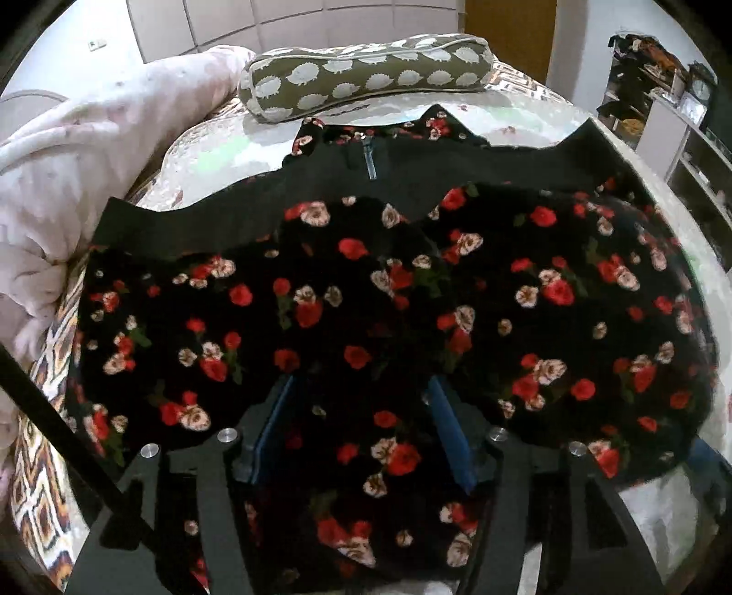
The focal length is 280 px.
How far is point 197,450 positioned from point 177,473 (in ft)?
0.033

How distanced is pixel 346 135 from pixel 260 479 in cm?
28.5

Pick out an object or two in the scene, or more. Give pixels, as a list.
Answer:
- pink bundled duvet (92, 160)

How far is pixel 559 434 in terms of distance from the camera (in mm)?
88

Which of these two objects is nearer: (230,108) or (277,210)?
(277,210)

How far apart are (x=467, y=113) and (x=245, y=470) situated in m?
0.431

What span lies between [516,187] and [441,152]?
3.27 inches

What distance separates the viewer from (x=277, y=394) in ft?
0.310

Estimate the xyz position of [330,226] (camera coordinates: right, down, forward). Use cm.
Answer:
(-1.6, -3.9, 13.0)

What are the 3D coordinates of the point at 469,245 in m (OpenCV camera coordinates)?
(0.055, -0.032, 0.137)

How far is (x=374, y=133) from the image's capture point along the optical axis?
24.5 centimetres

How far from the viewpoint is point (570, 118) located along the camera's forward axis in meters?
0.332

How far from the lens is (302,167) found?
197mm

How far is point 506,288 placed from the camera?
0.376 feet

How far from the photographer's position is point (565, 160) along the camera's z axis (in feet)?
0.574

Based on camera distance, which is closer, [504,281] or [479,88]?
[504,281]

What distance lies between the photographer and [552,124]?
303 millimetres

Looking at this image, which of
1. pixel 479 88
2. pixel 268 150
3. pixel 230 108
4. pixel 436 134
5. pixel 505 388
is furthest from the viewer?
pixel 230 108
